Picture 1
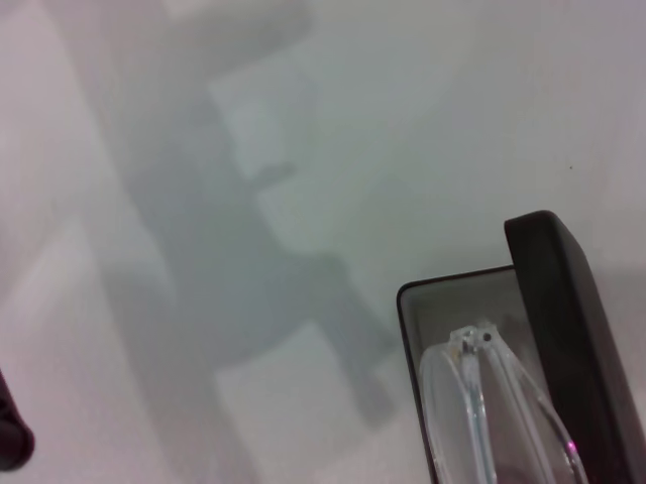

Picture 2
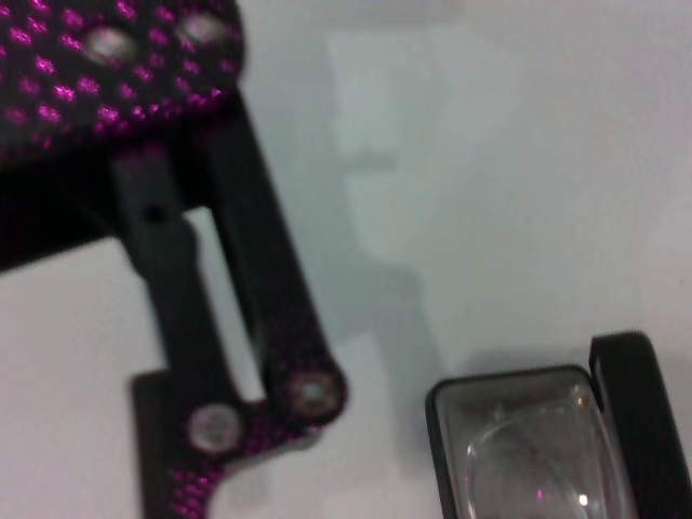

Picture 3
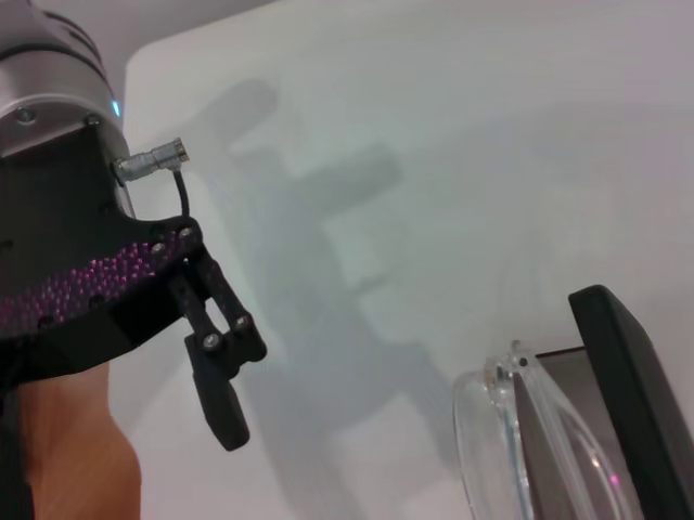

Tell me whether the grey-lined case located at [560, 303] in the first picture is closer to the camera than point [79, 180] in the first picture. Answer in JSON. {"answer": true}
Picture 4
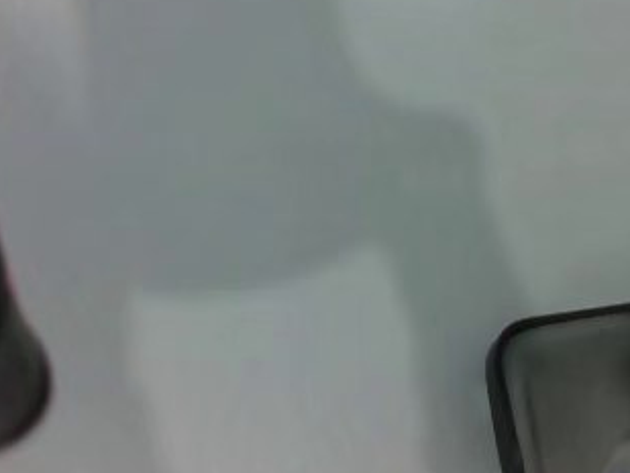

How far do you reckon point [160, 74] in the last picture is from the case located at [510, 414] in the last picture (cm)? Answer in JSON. {"answer_cm": 9.7}
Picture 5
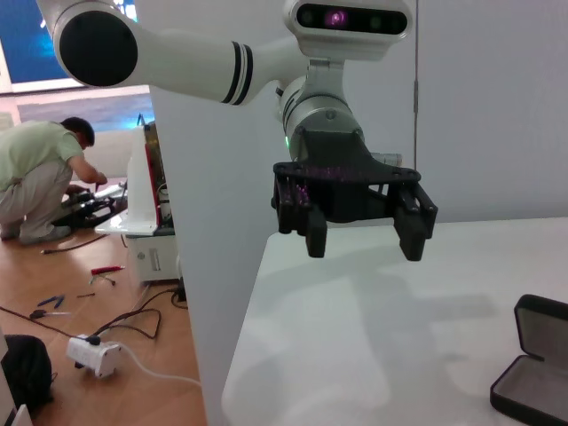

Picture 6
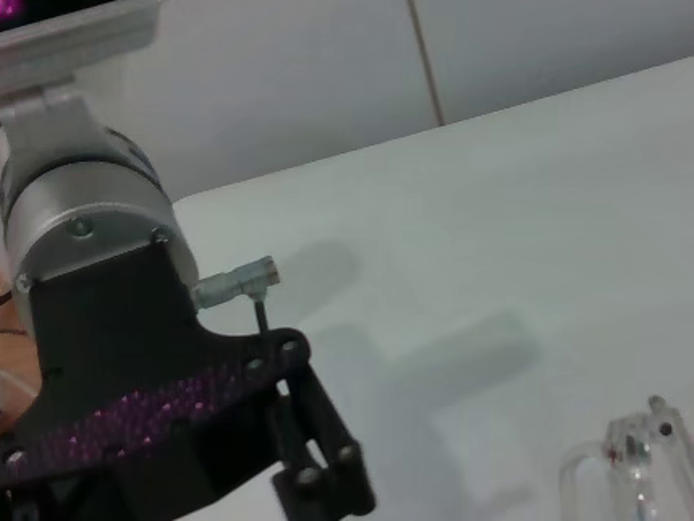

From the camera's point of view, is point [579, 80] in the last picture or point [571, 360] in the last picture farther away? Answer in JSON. {"answer": "point [579, 80] in the last picture"}
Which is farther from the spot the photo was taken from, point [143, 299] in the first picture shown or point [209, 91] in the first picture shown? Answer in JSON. {"answer": "point [209, 91] in the first picture shown"}
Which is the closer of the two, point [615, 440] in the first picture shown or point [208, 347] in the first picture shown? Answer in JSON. {"answer": "point [615, 440] in the first picture shown"}
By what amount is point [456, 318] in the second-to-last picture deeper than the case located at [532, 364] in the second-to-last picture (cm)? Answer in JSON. {"answer_cm": 8.1}
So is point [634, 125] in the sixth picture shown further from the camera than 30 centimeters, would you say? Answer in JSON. {"answer": true}
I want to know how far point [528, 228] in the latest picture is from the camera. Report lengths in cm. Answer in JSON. {"answer_cm": 59.0}
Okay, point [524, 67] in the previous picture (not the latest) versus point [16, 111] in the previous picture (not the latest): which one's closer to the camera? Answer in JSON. {"answer": "point [524, 67] in the previous picture (not the latest)"}
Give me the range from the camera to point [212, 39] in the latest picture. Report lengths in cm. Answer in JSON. {"answer_cm": 70.7}
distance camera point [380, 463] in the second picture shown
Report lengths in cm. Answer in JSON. {"answer_cm": 24.5}
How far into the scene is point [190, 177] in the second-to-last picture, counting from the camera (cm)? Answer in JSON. {"answer_cm": 83.6}
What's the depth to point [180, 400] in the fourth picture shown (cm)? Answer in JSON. {"answer_cm": 23.3}
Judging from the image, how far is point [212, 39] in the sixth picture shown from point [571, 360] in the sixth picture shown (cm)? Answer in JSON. {"answer_cm": 36.4}
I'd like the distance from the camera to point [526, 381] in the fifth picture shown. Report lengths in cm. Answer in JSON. {"answer_cm": 42.4}
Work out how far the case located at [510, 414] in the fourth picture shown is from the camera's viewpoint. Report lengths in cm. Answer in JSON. {"answer_cm": 23.2}
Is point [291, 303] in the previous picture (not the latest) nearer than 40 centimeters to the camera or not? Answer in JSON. {"answer": false}
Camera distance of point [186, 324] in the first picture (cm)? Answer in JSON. {"answer_cm": 27.6}
